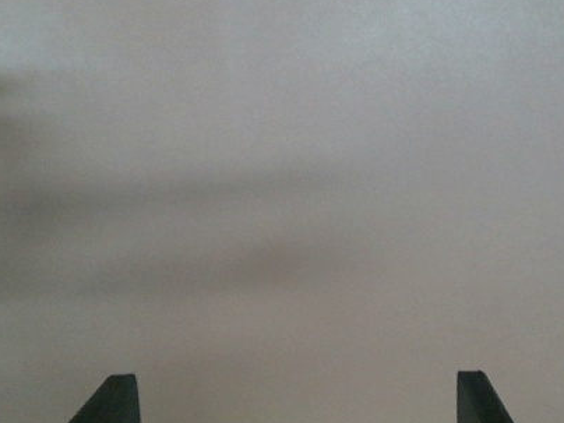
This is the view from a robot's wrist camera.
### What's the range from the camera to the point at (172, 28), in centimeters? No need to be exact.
approximately 61 cm

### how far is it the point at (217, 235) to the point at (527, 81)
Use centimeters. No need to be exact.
approximately 40 cm

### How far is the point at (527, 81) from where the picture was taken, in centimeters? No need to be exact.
approximately 58 cm

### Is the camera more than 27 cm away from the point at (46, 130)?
yes

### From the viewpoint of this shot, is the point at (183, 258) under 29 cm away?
no

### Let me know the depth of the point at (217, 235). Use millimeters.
approximately 664 mm

